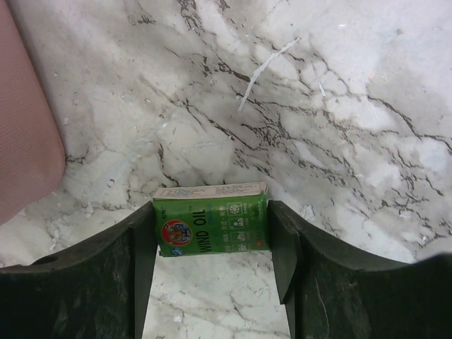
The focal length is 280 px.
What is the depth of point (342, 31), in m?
0.124
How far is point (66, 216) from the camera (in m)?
0.170
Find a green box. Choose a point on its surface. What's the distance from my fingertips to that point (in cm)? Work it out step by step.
Where the fingertips would meet: pixel (214, 204), depth ≈ 14.9 cm
Green box: pixel (207, 219), depth ≈ 12.9 cm
Ahead = object depth − fingertip depth = 12.9 − 14.9 = -2.0 cm
Right of the fingertips ≈ -0.2 cm
Down from the fingertips ≈ 0.4 cm
Straight-line distance = √(ahead² + right² + down²) = √((-2.0)² + (-0.2)² + 0.4²) = 2.0 cm
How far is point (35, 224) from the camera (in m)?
0.173
